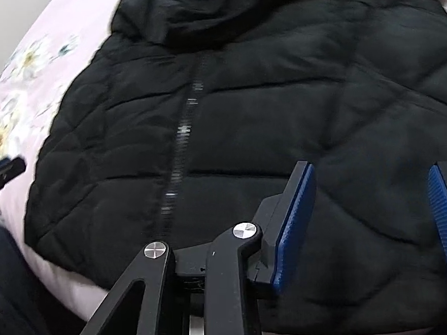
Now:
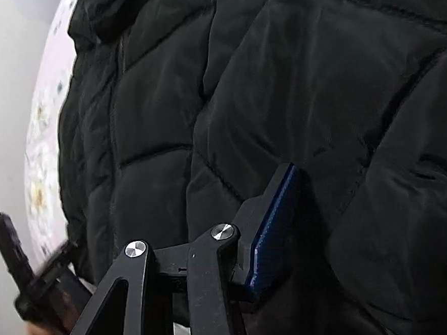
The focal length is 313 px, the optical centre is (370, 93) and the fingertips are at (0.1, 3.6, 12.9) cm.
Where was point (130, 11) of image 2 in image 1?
[218, 36]
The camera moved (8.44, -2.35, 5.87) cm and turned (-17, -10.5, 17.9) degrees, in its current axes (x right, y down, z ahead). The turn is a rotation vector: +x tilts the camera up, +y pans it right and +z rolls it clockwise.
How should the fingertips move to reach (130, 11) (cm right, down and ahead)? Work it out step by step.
Same point in image 1: (218, 36)
Lens distortion: too large to triangulate
Depth by eye ≈ 22.2 cm
Right of the camera ≈ -22.5 cm
Down from the camera ≈ -7.7 cm
From the fingertips = (right, down, depth) − fingertips = (-22.5, -7.7, 22.2) − (0.1, 3.6, 12.9) = (-22.6, -11.3, 9.3) cm
Would the fingertips close on that exact spot? no
